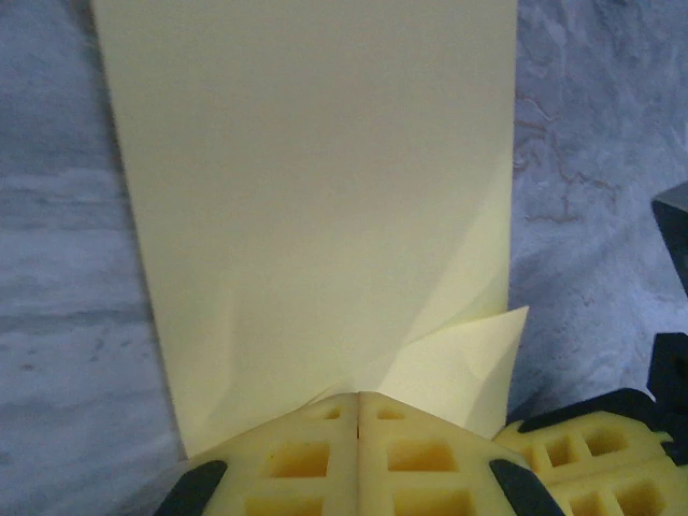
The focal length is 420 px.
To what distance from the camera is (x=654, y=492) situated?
0.325 feet

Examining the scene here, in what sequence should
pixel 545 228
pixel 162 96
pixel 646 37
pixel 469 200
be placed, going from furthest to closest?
pixel 646 37 → pixel 545 228 → pixel 469 200 → pixel 162 96

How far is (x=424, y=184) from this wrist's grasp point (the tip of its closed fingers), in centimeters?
5.7

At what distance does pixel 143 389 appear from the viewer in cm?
6.5

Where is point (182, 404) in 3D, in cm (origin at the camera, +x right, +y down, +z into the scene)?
(-2.8, 2.4, 6.9)

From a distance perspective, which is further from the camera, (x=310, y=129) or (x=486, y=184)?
(x=486, y=184)

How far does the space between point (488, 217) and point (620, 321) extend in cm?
14.7

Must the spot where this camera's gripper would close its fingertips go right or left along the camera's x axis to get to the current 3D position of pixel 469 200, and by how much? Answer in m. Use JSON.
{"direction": "right", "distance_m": 0.032}

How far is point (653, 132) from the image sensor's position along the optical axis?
8.50 inches

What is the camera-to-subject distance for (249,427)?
0.079 meters

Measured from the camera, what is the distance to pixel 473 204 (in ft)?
0.385

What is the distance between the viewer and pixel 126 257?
6.1cm

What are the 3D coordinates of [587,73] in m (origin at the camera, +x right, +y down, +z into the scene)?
(0.089, -0.069, 0.157)

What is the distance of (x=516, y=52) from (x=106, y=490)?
0.464 ft

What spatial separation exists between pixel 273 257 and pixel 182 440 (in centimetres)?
3.5

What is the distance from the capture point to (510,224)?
0.132 m

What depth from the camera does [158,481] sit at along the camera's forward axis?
0.068 meters

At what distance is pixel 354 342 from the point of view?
93mm

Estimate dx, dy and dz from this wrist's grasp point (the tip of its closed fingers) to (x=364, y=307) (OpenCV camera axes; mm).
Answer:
(2, -24, 1)

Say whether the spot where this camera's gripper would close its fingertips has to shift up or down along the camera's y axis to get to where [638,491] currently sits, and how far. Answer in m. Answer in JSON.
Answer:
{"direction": "down", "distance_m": 0.022}

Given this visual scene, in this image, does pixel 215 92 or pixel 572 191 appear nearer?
pixel 215 92

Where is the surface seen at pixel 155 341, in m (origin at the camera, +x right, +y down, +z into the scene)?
(-0.030, 0.013, 0.065)

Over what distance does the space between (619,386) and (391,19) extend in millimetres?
235

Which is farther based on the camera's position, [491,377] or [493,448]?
[491,377]

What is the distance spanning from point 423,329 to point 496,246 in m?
0.039

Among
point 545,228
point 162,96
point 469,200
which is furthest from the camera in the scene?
point 545,228

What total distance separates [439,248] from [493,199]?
2.8cm
